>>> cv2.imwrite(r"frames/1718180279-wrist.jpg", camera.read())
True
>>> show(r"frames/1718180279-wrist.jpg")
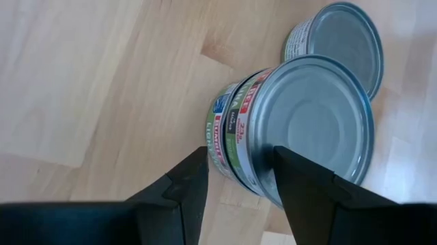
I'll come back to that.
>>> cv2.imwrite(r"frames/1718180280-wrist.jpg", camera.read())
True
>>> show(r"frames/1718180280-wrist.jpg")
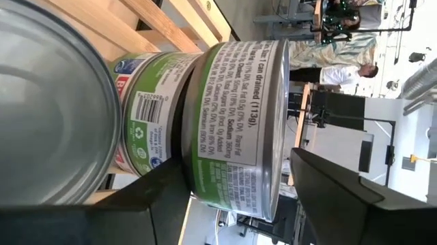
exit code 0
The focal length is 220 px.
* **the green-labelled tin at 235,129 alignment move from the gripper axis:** left: 0.2 inches / up: 1.0 inches
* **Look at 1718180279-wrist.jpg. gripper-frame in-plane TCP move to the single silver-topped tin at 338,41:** right: 3.2 inches / up: 2.1 inches
